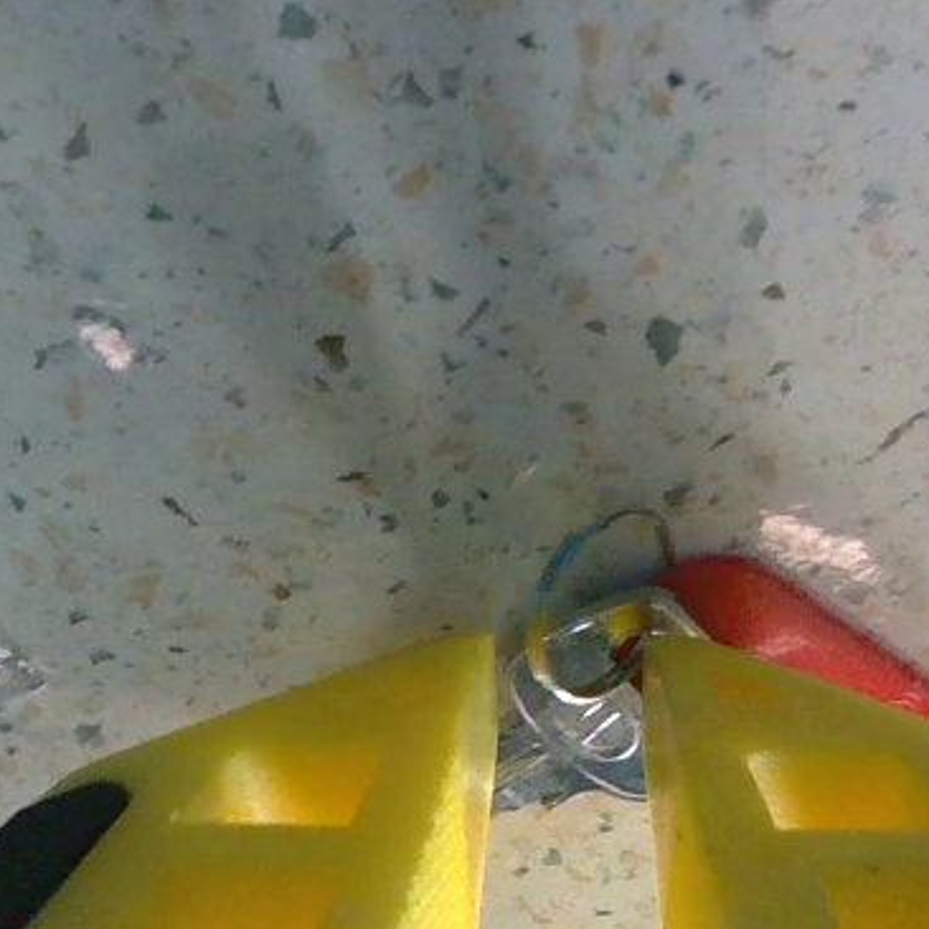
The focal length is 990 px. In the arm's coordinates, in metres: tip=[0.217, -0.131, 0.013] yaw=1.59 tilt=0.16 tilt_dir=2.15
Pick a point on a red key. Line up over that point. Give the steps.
Red key: at (810, 635)
Where the gripper would land: (565, 661)
Gap right in the image ≈ 0.024 m
Gap up in the image ≈ 0.003 m
Image right, in the arm's axes = (cos(yaw), sin(yaw)) = (cos(1.59), sin(1.59)) = (-0.019, 1.000)
Image up, in the arm's axes = (-sin(yaw), cos(yaw)) = (-1.000, -0.019)
Move = gap right × image right + gap up × image up = 0.024 × (-0.019, 1.000) + 0.003 × (-1.000, -0.019) = (-0.003, 0.024) m
New position = tip + move = (0.217, -0.131) + (-0.003, 0.024) = (0.214, -0.107) m
Length of the move = √((-0.003)² + 0.024²) = 0.024 m
Lined up before the move (within 0.02 m)? 0.024 ≥ 0.02, so no
